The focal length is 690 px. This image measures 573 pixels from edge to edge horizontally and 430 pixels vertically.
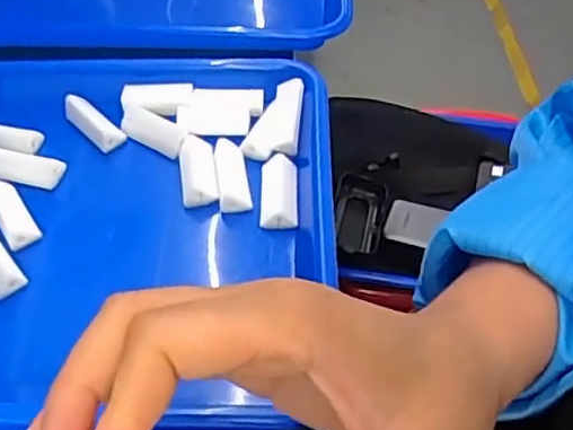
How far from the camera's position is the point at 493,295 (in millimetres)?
256

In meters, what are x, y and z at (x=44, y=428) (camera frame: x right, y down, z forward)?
(-0.064, 0.056, 0.184)

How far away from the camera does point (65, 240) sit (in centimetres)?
39.5

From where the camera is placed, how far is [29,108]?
1.512ft

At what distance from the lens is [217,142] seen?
0.419 meters

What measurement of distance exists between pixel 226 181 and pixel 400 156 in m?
0.400

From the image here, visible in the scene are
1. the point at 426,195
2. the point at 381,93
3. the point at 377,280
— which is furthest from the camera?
the point at 381,93

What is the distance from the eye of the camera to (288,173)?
0.412 metres

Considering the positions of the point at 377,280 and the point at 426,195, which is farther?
the point at 426,195

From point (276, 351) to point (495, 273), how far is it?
115mm

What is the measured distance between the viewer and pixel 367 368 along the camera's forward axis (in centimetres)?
19.4

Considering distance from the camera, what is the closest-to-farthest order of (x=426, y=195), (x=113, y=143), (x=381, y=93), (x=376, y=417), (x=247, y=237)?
1. (x=376, y=417)
2. (x=247, y=237)
3. (x=113, y=143)
4. (x=426, y=195)
5. (x=381, y=93)

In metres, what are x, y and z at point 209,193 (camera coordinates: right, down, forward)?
(-0.044, -0.012, 0.396)

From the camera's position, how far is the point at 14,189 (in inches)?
15.90

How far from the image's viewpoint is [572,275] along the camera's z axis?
256 millimetres

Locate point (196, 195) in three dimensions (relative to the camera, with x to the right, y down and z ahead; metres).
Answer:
(-0.051, -0.011, 0.395)

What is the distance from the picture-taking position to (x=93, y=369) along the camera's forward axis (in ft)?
0.628

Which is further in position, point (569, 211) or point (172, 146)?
point (172, 146)

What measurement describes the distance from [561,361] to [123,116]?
30.3 cm

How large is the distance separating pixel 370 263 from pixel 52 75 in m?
0.354

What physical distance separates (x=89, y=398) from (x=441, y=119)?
675mm

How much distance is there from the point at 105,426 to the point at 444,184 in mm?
621

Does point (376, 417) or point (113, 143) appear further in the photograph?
point (113, 143)
